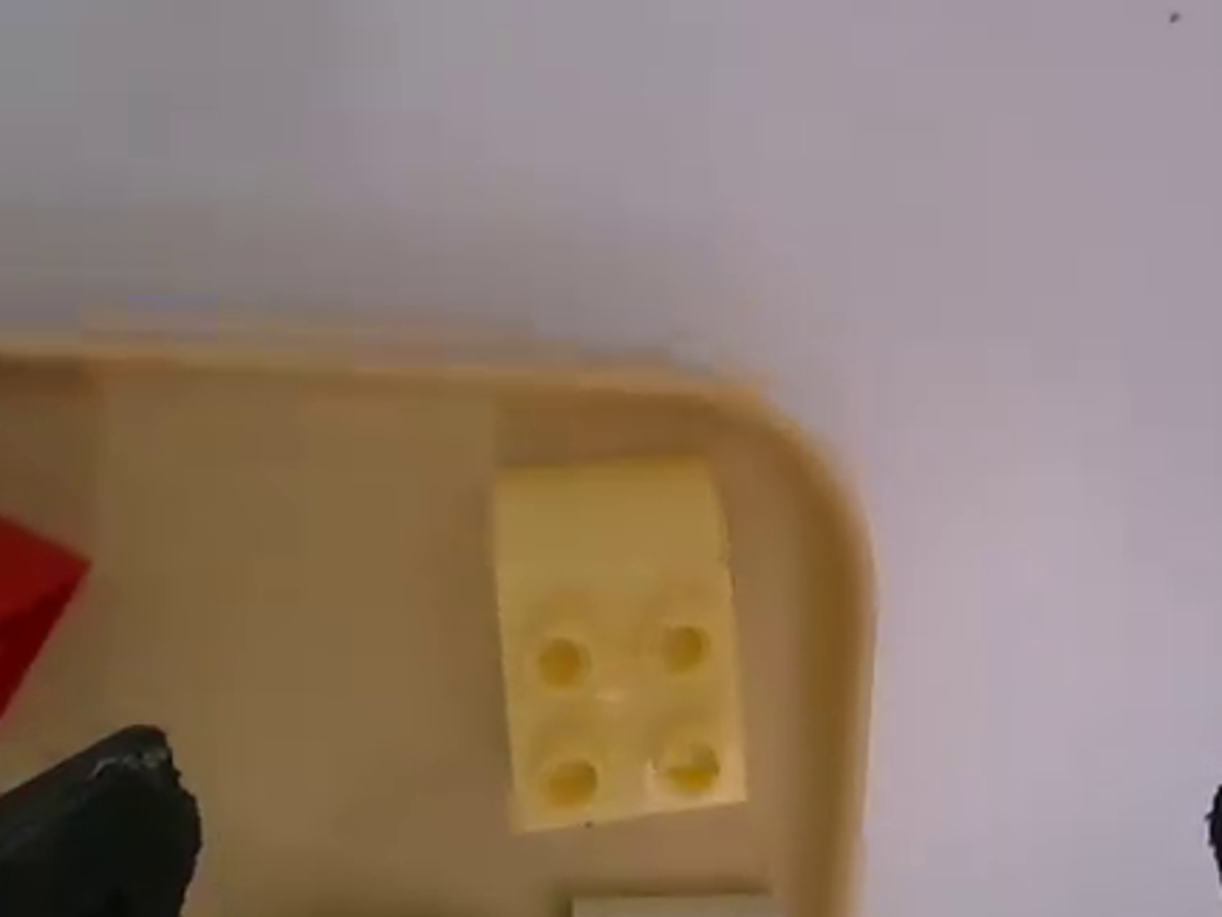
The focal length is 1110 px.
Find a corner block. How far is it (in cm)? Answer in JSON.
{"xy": [620, 655], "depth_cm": 15.3}
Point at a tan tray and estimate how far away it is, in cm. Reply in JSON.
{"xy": [833, 612], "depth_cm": 17.2}
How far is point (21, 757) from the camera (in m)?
0.16
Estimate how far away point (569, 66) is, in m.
0.17
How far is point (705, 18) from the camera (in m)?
0.17
